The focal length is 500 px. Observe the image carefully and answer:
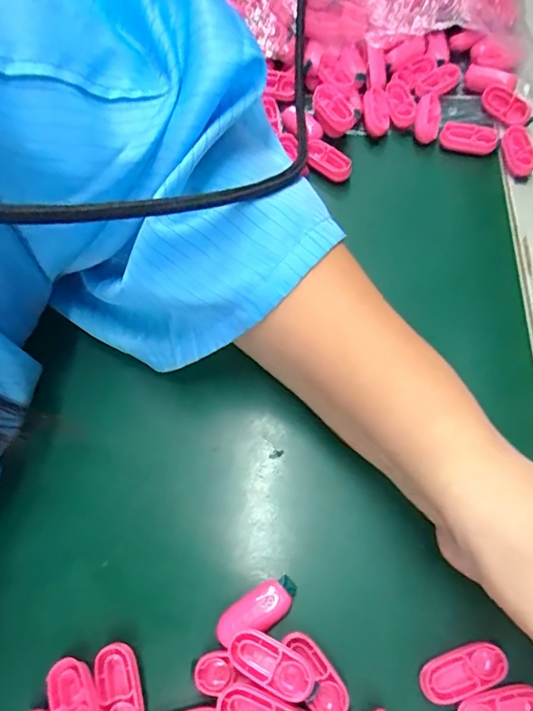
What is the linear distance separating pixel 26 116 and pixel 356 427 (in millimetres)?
161

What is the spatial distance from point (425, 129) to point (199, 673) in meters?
0.322

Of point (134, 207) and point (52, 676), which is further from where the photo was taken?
point (52, 676)

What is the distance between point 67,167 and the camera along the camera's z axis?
7.44 inches

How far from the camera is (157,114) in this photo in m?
0.206

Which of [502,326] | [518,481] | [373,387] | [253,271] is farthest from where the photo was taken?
[502,326]

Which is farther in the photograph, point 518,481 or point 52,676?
point 52,676

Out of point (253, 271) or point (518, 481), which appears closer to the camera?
point (518, 481)

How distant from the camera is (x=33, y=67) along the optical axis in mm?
181

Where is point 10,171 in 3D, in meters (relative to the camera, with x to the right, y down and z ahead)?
(-0.088, -0.062, 0.181)

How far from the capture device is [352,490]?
0.858 ft

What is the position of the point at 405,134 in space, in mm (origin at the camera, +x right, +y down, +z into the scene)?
(89, -138, 332)

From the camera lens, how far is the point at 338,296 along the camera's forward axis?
0.199 metres

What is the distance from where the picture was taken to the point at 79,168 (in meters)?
0.191

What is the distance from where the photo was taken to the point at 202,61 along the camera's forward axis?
0.681 feet

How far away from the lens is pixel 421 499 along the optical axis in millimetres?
179

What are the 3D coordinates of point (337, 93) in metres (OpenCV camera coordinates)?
(0.044, -0.156, 0.320)

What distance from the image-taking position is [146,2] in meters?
0.211

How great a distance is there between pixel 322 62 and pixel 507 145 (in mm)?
127

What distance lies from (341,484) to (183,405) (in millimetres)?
96

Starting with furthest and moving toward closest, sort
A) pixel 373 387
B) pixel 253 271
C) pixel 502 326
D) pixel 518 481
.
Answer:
pixel 502 326
pixel 253 271
pixel 373 387
pixel 518 481

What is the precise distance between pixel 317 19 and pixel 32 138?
0.786 feet

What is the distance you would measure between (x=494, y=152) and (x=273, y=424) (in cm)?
21.7
